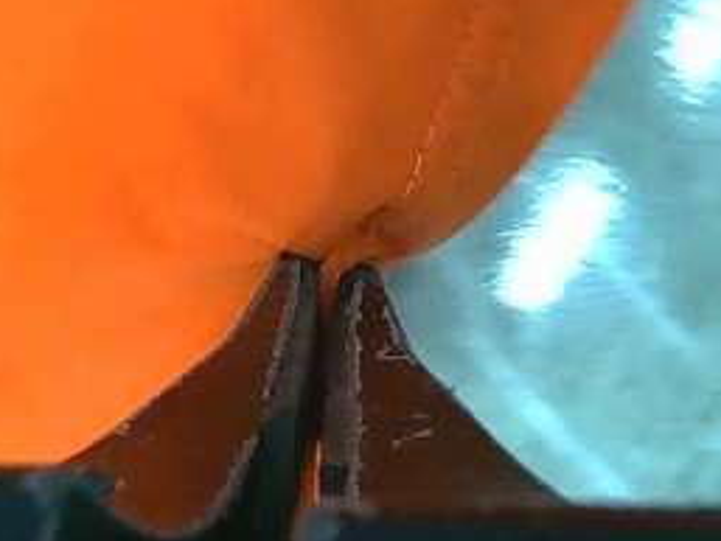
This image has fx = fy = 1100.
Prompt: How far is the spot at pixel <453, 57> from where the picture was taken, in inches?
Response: 6.9 inches.

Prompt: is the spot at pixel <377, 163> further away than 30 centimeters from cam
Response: No.

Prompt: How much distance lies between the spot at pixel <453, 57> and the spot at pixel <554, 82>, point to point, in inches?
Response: 0.7 inches.

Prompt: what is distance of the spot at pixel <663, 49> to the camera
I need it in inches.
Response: 6.8 inches.

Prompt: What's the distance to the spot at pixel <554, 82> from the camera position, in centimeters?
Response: 17.6 centimeters.

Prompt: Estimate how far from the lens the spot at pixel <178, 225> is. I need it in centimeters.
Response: 18.9 centimeters.

